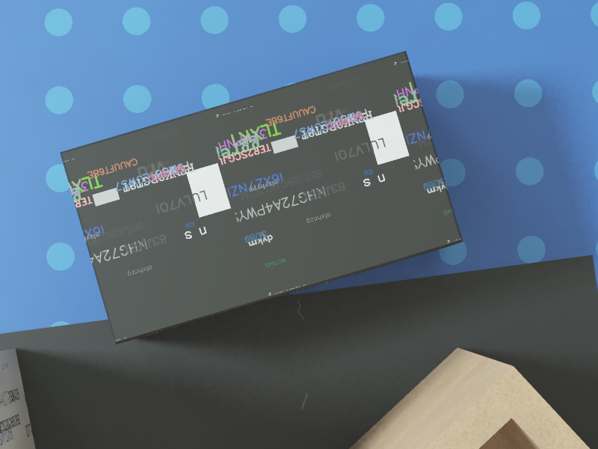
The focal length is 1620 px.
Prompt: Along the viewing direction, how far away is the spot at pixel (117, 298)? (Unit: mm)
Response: 586

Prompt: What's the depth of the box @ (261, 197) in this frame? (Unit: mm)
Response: 587

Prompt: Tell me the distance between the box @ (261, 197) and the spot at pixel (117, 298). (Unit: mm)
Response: 63

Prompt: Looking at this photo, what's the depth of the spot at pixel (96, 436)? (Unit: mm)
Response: 650

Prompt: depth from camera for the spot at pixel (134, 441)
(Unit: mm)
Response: 650

